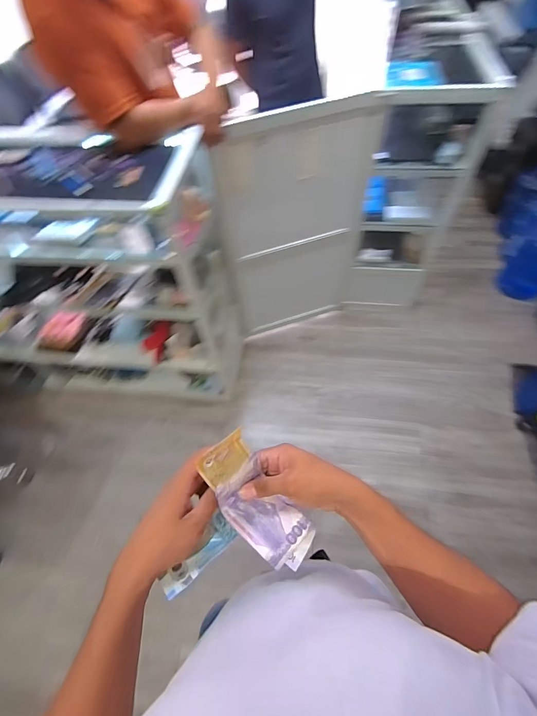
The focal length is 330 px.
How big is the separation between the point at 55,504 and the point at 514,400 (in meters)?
2.061

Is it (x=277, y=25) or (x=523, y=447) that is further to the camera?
(x=523, y=447)

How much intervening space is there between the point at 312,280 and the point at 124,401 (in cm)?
110.5

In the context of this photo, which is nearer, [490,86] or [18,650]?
[490,86]

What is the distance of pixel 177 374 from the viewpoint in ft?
5.316

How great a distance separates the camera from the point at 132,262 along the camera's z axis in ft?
4.548

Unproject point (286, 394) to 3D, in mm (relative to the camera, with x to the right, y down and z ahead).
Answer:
(87, 173, 1573)

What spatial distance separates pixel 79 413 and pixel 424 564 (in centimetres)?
161.5

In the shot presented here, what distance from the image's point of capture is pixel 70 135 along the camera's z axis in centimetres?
127.2

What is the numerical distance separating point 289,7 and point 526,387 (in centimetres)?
178.2

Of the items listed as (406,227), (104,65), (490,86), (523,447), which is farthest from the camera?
(406,227)

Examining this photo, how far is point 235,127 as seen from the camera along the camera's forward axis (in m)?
1.047

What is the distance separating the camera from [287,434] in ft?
5.117

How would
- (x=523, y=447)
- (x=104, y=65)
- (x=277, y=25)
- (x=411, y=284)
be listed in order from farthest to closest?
(x=411, y=284) → (x=523, y=447) → (x=277, y=25) → (x=104, y=65)

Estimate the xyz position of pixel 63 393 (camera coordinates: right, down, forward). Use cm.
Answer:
(-98.9, 17.2, 158.8)

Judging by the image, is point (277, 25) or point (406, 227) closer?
point (277, 25)

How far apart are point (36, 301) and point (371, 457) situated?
1602 mm

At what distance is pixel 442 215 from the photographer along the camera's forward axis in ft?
4.797

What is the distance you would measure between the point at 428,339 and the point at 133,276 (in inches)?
59.54

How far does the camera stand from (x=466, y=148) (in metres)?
1.245

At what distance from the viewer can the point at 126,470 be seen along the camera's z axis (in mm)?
1528

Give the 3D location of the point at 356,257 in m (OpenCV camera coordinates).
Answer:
(0.434, -0.492, 1.618)

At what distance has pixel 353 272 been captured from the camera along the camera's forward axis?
1.671m
